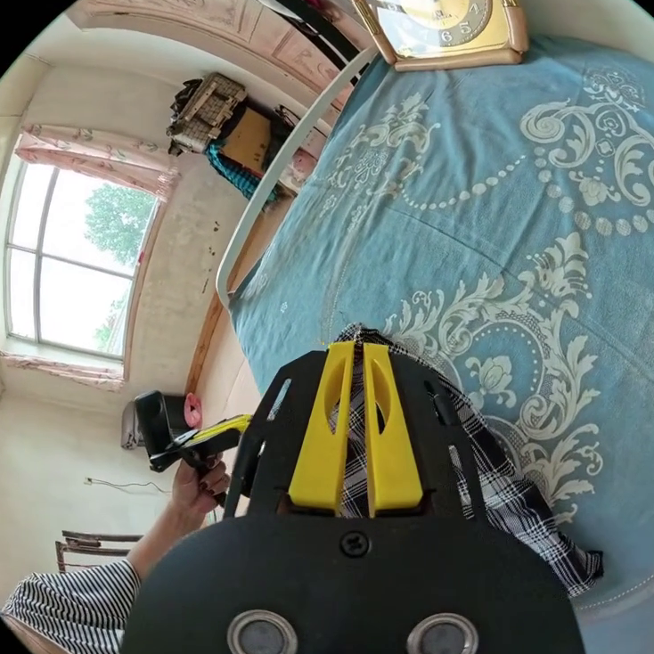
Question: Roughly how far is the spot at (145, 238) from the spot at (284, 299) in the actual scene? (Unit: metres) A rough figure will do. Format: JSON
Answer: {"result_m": 2.15}

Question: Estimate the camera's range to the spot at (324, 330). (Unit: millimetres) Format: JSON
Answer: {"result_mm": 332}

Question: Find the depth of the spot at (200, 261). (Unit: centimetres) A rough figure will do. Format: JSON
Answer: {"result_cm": 213}

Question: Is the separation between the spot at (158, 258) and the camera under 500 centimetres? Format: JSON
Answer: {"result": true}

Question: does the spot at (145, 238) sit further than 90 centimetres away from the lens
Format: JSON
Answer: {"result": true}

